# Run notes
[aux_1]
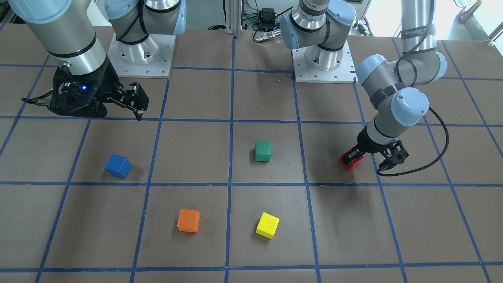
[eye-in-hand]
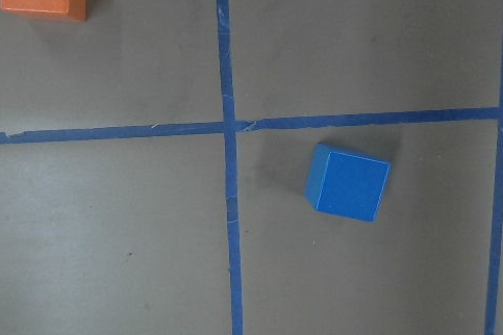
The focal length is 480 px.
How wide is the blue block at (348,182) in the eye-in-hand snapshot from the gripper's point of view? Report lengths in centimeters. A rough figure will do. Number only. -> 6
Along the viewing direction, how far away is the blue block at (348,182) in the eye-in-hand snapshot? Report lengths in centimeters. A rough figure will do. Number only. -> 37
